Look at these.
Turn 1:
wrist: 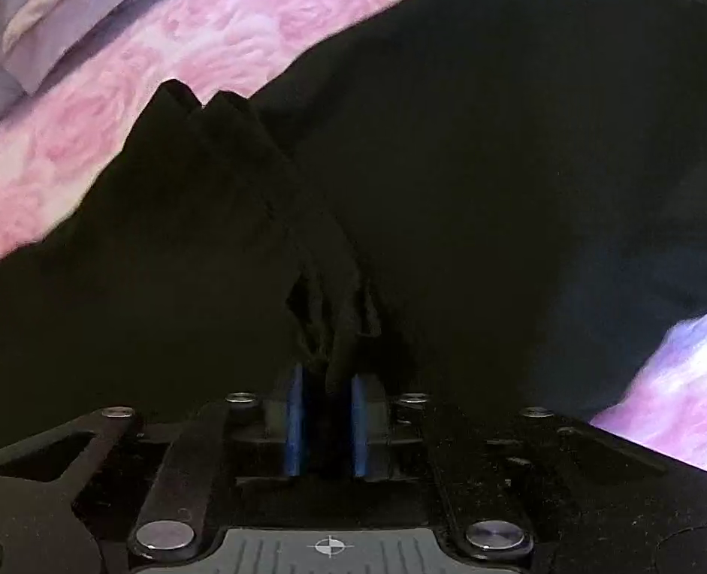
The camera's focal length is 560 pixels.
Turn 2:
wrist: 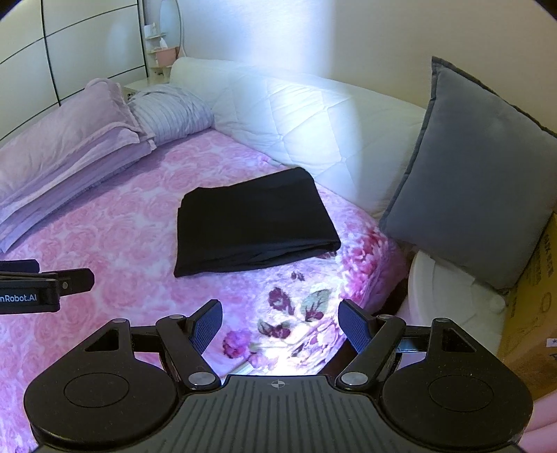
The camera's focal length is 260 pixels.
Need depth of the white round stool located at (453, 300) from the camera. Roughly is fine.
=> 0.46 metres
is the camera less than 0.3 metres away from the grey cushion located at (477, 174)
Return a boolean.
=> false
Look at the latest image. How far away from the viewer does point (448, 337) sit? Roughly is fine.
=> 0.08 metres
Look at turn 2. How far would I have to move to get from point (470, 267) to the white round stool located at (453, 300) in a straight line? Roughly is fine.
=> 0.10 metres
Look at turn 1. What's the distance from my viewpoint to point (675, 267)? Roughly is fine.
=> 0.16 metres
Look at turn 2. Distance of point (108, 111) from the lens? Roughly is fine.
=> 0.68 metres
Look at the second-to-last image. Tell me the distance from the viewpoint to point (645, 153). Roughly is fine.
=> 0.17 metres
